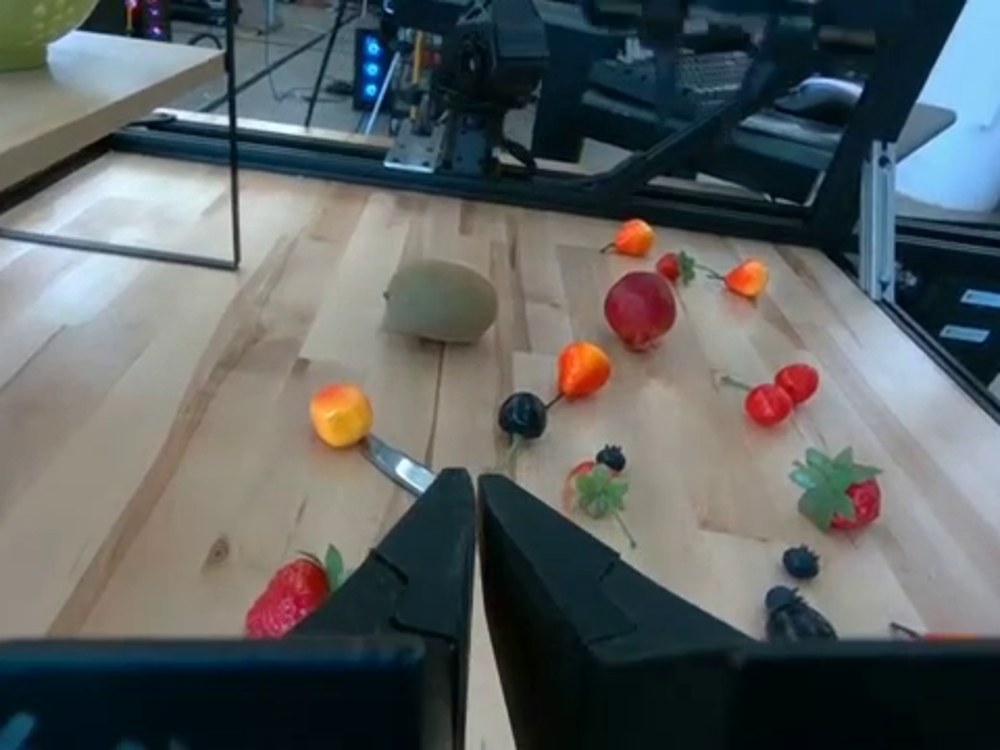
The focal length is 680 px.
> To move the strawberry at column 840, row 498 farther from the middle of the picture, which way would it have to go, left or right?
right
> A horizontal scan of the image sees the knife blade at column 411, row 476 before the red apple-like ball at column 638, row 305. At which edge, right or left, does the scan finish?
right
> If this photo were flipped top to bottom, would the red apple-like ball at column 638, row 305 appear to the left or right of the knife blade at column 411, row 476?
right
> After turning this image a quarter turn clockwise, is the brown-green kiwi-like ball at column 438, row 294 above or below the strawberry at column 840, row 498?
above
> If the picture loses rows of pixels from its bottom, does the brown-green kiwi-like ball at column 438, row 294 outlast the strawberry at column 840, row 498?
yes
